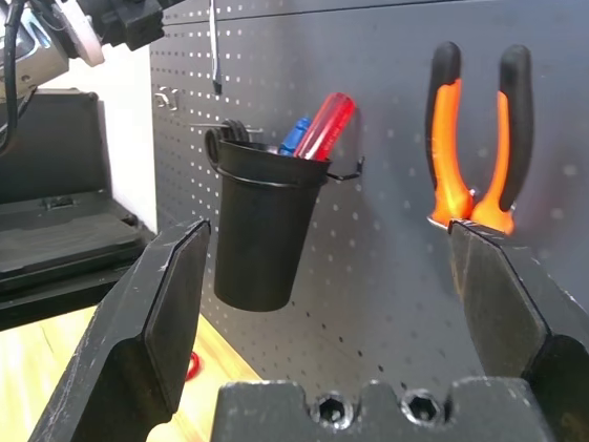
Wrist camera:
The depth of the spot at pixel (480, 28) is 9 inches.
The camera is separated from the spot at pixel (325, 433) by 2 inches.
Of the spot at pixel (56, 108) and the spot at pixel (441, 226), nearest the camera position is the spot at pixel (441, 226).
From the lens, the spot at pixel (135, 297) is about 3 inches away.
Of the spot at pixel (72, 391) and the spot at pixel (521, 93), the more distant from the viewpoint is the spot at pixel (521, 93).
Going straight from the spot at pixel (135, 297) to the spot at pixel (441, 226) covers 8 inches.
